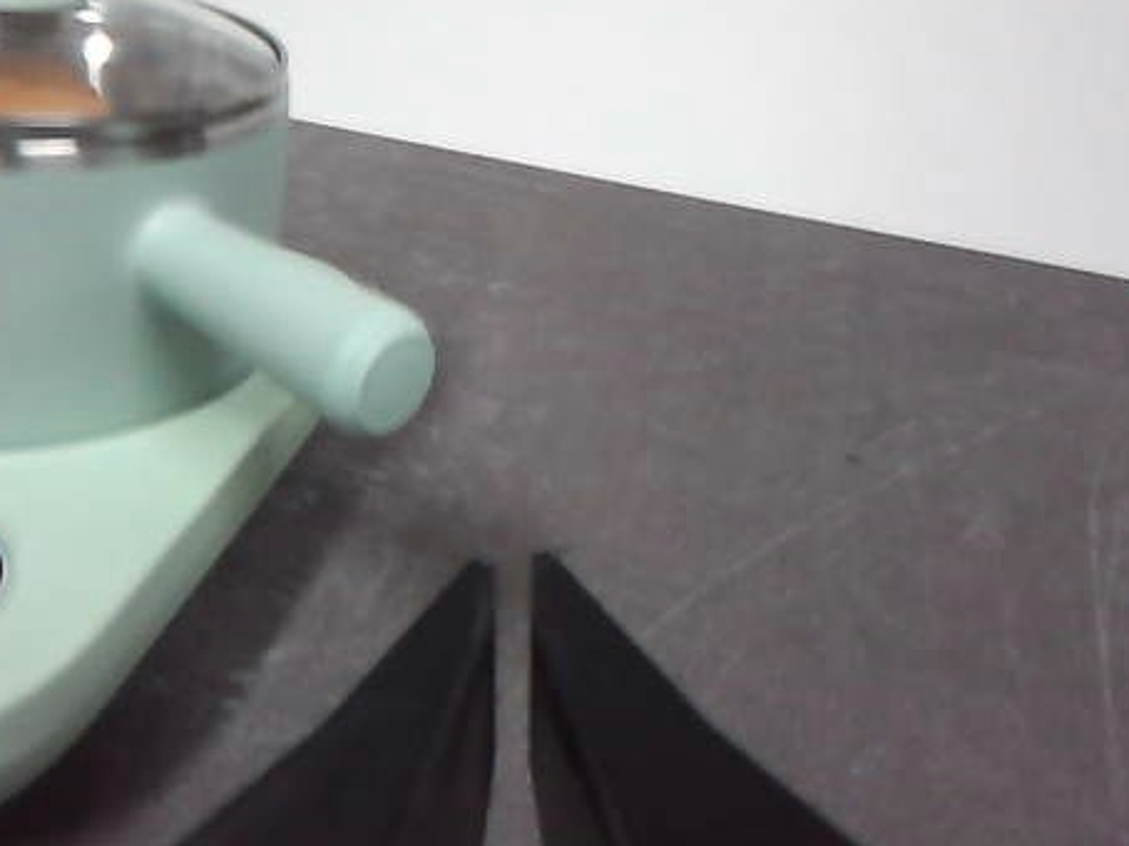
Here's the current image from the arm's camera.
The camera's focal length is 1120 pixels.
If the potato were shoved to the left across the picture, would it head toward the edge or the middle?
the edge
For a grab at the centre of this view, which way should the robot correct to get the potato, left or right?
left
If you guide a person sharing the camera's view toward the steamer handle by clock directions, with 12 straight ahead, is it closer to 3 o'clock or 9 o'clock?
9 o'clock
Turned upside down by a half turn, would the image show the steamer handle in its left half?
no
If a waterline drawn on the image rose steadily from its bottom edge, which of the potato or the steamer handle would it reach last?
the potato
